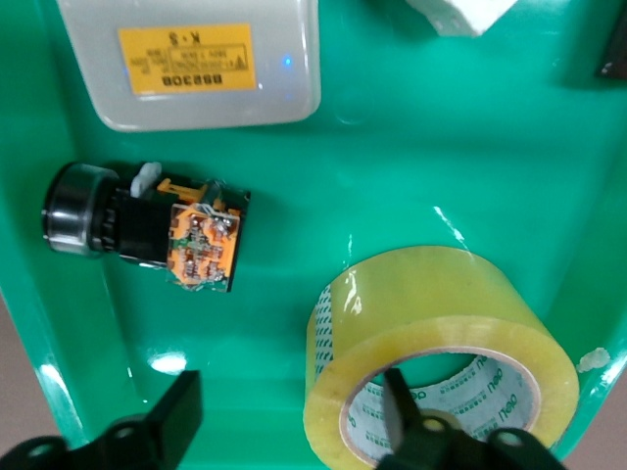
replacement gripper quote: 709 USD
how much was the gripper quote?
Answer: 709 USD
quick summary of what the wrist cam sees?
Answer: A green tray holding a roll of clear yellowish tape, a grey case with a yellow label, and a black and orange switch-like part, with dark gripper fingers at the bottom edge.
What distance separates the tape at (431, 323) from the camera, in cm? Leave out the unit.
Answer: 13.3
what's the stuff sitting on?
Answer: a shiny green plastic tray
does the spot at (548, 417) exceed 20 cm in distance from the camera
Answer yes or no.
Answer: no
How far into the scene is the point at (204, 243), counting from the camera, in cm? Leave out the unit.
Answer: 13.7
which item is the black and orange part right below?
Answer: It's just below the grey case with the orange-yellow label.
